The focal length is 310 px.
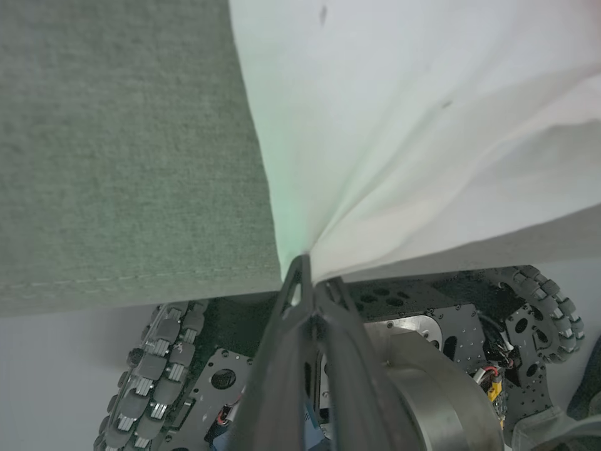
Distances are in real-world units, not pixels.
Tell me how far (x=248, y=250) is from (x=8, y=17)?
0.297 feet

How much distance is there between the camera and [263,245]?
11.6 cm

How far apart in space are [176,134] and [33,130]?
0.122 feet

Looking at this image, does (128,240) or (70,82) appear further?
(128,240)

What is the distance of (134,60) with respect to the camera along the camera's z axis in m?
0.081

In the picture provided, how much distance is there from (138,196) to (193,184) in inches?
0.67

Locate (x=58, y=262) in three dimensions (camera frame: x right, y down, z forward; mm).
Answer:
(-78, 12, 99)

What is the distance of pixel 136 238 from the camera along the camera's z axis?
103 millimetres

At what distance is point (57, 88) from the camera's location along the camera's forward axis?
0.260 ft

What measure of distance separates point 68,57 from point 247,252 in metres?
0.077

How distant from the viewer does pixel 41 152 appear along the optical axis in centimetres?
8.5

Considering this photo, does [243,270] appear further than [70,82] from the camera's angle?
Yes

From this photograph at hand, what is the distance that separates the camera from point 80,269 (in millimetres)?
102

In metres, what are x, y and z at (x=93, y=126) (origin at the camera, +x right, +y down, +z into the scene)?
(-0.059, -0.028, 0.086)

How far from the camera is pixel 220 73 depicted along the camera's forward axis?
8.7 centimetres

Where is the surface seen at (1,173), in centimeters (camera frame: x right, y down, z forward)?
(-8.4, -1.5, 8.4)

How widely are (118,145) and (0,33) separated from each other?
0.036 m

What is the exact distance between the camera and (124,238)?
0.102 metres

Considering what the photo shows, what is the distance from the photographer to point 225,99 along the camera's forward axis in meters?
0.090

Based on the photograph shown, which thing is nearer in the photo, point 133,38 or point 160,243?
point 133,38
